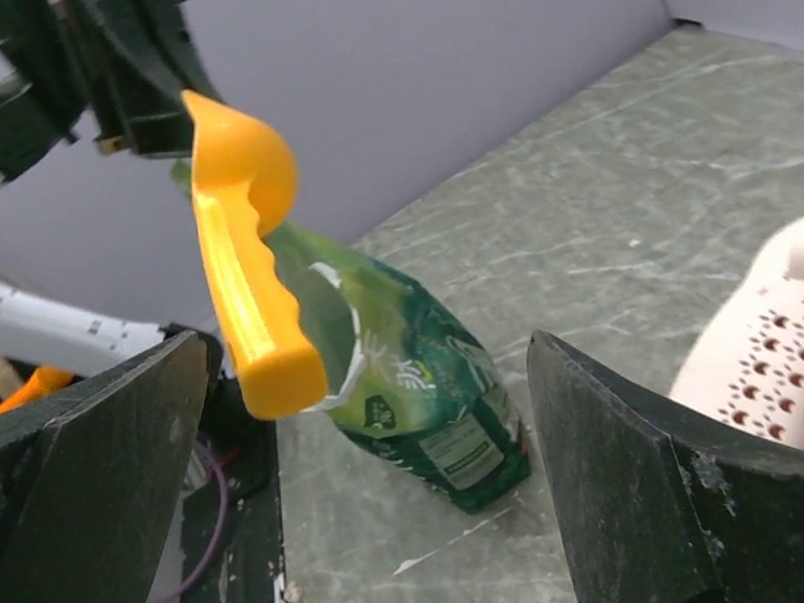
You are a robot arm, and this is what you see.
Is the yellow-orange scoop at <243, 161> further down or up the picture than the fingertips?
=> In the picture, the yellow-orange scoop at <243, 161> appears further up.
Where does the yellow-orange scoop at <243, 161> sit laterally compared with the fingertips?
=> About 55 millimeters to the left.
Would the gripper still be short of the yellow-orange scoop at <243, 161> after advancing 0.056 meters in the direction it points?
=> yes
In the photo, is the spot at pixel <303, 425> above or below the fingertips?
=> In the photo, the spot at pixel <303, 425> is below the fingertips.
